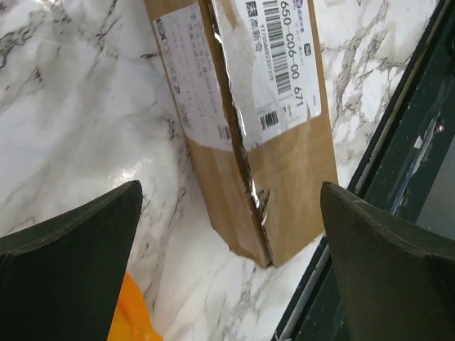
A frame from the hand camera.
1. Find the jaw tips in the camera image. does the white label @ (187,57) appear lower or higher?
higher
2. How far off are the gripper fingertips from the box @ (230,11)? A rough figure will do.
8cm
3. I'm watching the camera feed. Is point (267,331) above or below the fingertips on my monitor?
below
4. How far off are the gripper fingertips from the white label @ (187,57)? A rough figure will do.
8cm
